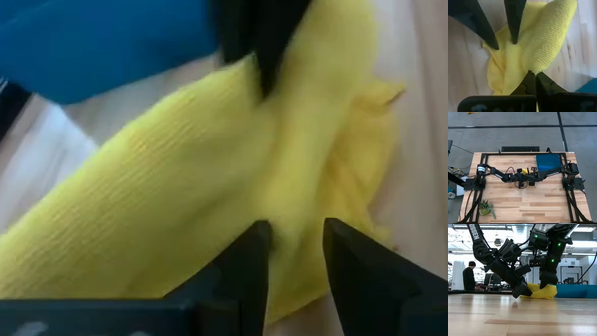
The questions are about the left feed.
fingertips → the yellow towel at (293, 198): 0.5 in
